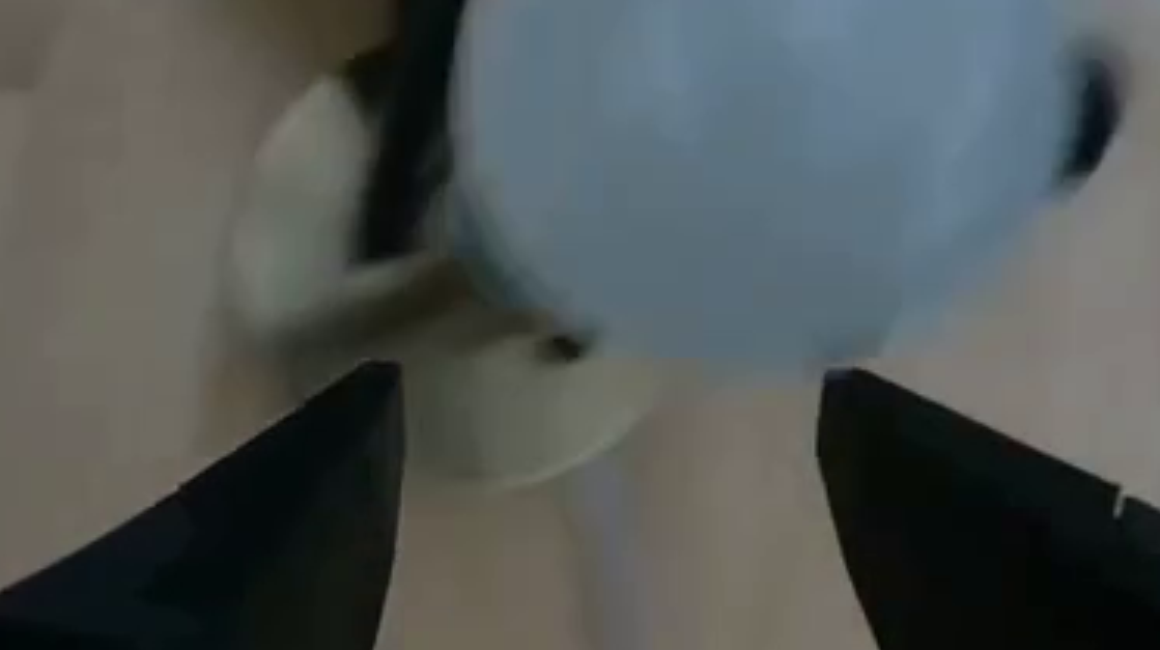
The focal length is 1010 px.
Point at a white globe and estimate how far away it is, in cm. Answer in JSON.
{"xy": [763, 116], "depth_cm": 9.6}
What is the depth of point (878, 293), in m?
0.100
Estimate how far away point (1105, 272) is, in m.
0.278
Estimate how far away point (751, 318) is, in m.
0.100
